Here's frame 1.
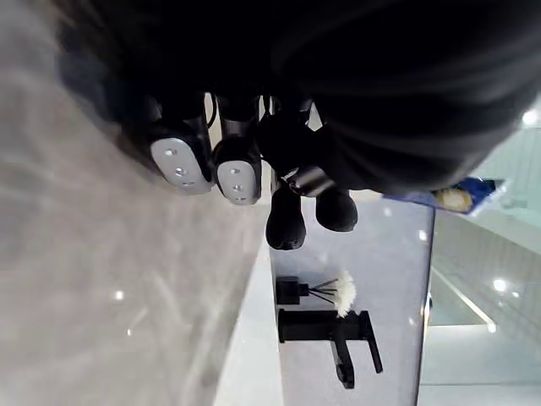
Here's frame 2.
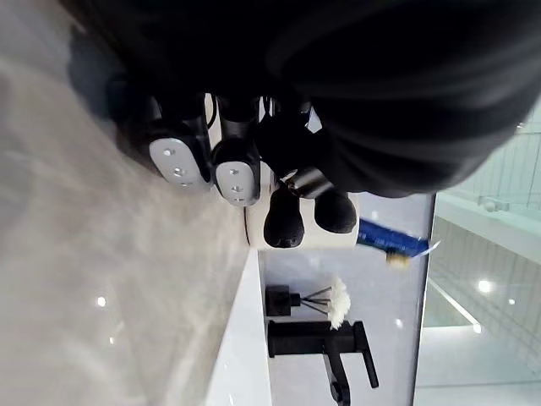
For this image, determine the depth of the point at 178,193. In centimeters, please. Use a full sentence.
Measured from the camera, the point at 178,193 is 11.1cm away.
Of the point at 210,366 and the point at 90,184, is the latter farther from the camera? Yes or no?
No.
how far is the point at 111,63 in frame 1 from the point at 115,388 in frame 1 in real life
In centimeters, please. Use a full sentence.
The segment joining the point at 115,388 in frame 1 and the point at 111,63 in frame 1 has a length of 8.7cm.
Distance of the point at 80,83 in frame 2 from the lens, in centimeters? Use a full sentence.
The z-distance from the camera to the point at 80,83 in frame 2 is 6.5cm.
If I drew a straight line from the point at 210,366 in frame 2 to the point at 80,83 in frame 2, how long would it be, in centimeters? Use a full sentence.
The point at 210,366 in frame 2 and the point at 80,83 in frame 2 are 14.8cm apart.
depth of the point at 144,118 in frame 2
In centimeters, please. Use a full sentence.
The depth at the point at 144,118 in frame 2 is 9.2cm.
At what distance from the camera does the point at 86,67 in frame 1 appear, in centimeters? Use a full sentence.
Seen from the camera, the point at 86,67 in frame 1 lies at a depth of 6.1cm.
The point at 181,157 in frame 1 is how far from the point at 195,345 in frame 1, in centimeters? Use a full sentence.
The 3D distance between the point at 195,345 in frame 1 and the point at 181,157 in frame 1 comes to 8.4cm.
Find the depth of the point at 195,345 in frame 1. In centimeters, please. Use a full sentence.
From where the picture was taken, the point at 195,345 in frame 1 is about 11.4cm away.
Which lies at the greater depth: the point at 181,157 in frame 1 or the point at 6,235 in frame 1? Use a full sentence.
Of the pair the point at 181,157 in frame 1 and the point at 6,235 in frame 1, the one farther out is the point at 181,157 in frame 1.
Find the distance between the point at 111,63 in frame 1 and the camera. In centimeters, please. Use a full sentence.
The z-distance from the camera to the point at 111,63 in frame 1 is 6.9cm.
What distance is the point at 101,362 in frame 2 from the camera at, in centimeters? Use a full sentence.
The point at 101,362 in frame 2 sits 6.6cm from the camera.
